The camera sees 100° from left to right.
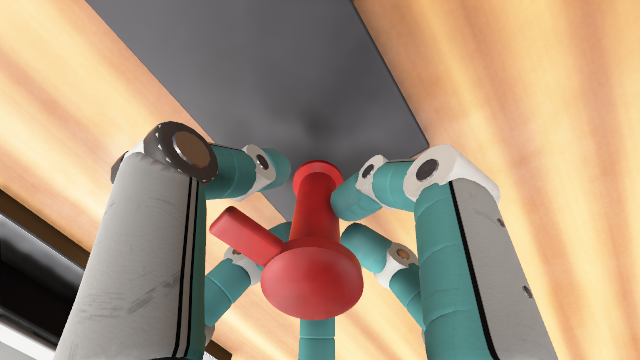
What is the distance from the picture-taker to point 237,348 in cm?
25.0

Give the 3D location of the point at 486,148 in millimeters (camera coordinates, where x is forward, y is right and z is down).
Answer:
(156, 97, -18)

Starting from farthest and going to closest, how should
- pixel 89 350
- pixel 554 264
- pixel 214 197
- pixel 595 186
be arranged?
pixel 554 264 > pixel 595 186 > pixel 214 197 > pixel 89 350

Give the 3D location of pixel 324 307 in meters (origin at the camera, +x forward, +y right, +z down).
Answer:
(0.096, 0.002, 0.045)

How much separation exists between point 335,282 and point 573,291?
231 millimetres

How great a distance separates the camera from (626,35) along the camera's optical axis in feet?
0.422

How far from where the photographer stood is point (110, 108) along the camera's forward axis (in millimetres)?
149

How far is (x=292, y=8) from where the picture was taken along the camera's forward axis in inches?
4.78

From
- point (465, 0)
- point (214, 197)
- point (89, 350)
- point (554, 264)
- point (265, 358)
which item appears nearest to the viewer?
point (89, 350)

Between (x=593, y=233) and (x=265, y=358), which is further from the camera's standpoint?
(x=265, y=358)

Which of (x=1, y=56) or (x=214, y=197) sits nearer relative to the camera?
(x=214, y=197)

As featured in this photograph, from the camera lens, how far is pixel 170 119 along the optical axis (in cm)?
15.1

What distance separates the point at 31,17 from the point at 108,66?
3.7 centimetres

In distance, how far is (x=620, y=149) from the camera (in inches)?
6.09

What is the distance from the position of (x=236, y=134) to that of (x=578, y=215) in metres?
0.223

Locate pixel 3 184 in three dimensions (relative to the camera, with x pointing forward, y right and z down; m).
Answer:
(0.172, -0.203, 0.003)

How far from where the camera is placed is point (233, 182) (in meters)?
0.082

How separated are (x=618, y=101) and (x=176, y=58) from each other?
0.230m

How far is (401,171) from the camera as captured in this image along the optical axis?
0.272 ft

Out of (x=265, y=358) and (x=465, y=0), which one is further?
(x=265, y=358)

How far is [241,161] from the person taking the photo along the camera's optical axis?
85mm

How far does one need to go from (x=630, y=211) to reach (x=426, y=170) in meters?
0.202

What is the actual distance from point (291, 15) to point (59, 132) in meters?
0.150
